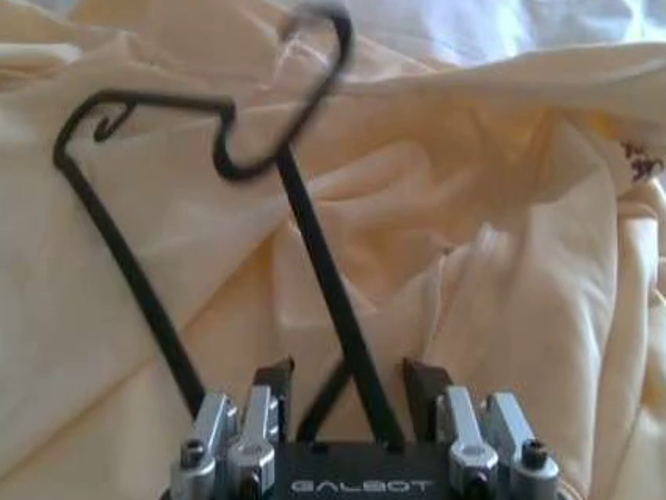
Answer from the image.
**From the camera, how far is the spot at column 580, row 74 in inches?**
11.7 inches

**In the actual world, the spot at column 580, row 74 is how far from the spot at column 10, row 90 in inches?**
16.4 inches

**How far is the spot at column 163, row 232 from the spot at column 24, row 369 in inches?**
3.7 inches

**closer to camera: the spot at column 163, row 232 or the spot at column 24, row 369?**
the spot at column 24, row 369

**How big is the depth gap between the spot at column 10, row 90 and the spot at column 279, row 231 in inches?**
3.7 inches

